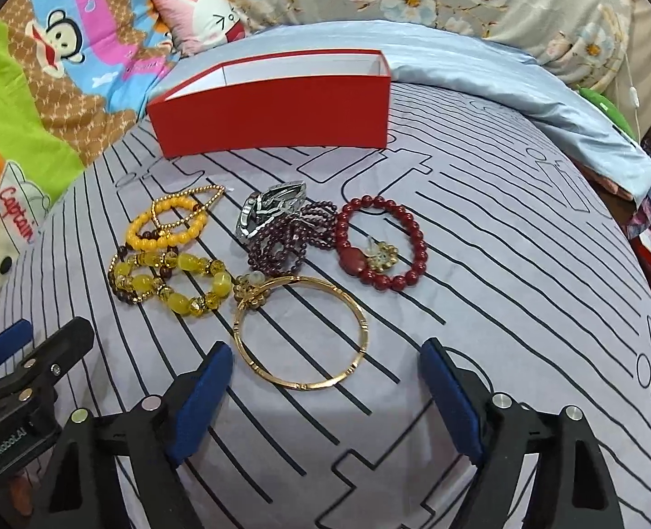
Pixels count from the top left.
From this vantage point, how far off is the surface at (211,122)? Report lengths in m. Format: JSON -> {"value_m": 0.216}
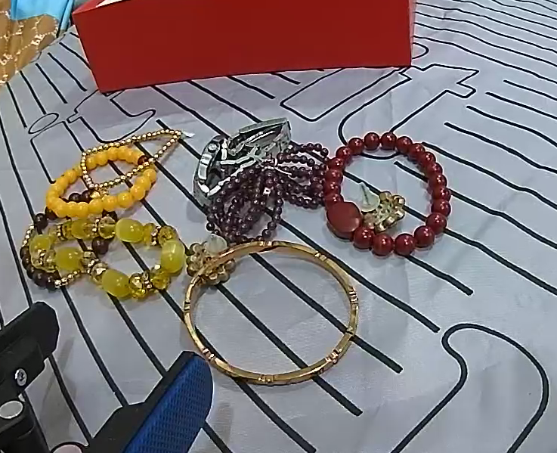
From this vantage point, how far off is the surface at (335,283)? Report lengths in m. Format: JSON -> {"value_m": 0.164}
